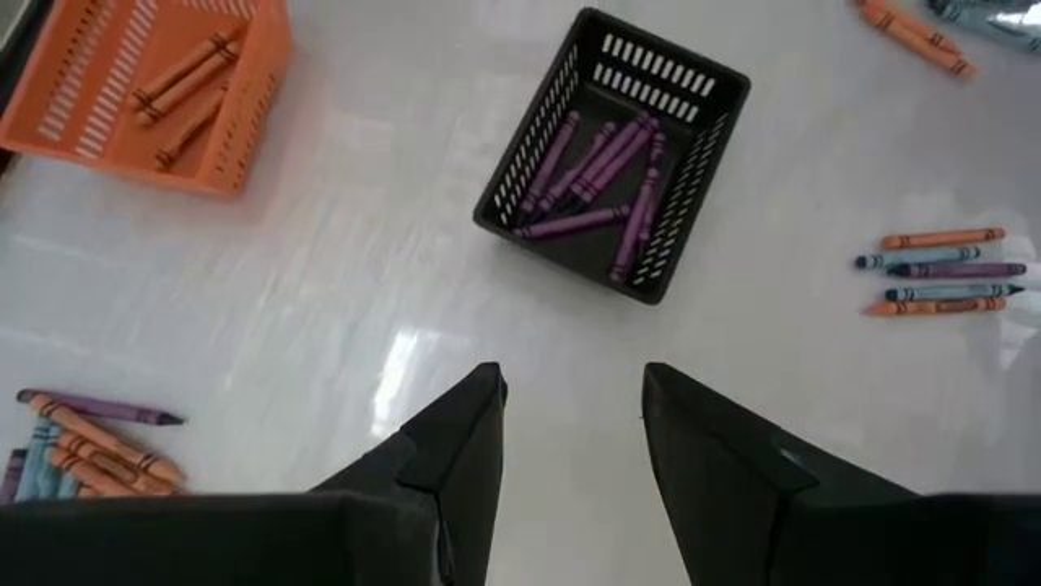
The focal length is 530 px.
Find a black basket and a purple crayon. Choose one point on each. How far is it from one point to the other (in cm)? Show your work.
Black basket: pixel (620, 74), depth ≈ 34.3 cm
Purple crayon: pixel (88, 406), depth ≈ 29.9 cm
Difference in the image plane ≈ 37.6 cm
Depth difference = 34.3 - 29.9 = 4.4 cm
Straight-line distance = √(difference in the image plane² + depth difference²) = √(37.6² + 4.4²) = 37.9 cm
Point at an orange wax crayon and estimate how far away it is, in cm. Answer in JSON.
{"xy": [963, 236], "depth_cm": 35.0}
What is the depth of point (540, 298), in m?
0.333
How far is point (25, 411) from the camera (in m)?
0.302
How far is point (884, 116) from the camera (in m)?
0.372
